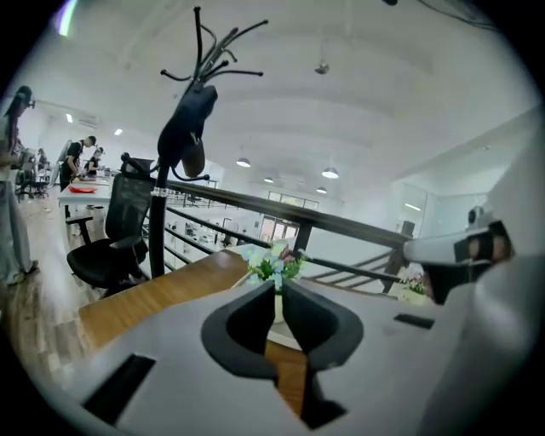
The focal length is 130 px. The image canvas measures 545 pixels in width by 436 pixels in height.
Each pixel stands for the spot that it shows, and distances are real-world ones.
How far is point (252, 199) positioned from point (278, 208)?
5.64 inches

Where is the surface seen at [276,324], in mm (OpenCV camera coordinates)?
(5, 244, 243)

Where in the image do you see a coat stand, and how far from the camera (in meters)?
(192, 128), 0.253 meters

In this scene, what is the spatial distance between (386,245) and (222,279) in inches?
28.61

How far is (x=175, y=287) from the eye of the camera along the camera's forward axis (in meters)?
0.28

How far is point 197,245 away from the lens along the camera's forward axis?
2.673 feet

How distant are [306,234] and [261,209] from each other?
0.25m

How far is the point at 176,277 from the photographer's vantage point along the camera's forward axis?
0.31 metres

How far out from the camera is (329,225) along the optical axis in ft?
1.85

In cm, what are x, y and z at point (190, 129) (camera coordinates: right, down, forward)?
(-20.9, -22.0, 25.2)

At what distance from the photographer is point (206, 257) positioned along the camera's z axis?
0.48 m

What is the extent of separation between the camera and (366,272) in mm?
551

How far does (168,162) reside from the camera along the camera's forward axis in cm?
26.9

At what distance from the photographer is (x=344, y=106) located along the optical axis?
85.91 inches

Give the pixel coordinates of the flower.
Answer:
[272,262]

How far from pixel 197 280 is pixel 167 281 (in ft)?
0.30
